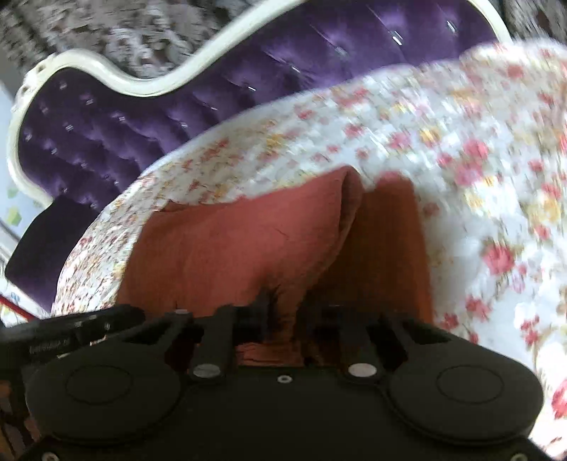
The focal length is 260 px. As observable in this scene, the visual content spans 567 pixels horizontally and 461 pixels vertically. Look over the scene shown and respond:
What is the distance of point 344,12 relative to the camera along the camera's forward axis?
295 millimetres

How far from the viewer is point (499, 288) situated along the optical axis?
11.3 cm

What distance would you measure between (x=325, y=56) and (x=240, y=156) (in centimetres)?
21.9

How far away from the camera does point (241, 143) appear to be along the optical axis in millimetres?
388

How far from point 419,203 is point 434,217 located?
18 mm

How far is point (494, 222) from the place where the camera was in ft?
0.443

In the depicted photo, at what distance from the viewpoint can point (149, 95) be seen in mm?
515

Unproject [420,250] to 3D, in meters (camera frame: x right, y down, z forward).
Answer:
(0.081, 0.010, 0.144)

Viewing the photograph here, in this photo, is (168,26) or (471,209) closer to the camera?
(471,209)

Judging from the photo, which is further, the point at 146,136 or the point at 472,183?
the point at 146,136

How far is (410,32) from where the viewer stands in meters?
0.287

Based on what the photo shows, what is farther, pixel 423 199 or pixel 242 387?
pixel 423 199

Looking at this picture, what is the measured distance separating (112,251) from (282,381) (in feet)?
1.579

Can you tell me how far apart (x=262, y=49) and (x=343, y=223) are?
391mm

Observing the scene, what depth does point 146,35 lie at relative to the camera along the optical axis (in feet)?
1.420

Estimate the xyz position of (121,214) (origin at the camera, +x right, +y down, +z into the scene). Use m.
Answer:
(-0.372, -0.041, 0.514)

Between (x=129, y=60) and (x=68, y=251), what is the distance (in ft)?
1.769

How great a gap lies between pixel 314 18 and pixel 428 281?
0.411m

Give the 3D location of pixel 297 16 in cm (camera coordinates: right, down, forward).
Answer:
(1.8, -35.0, 32.4)

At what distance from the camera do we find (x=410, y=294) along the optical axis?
123mm

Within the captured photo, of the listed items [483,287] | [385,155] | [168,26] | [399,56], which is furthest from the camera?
[168,26]

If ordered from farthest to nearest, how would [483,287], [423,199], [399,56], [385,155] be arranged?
1. [399,56]
2. [385,155]
3. [423,199]
4. [483,287]

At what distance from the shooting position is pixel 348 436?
0.037 metres
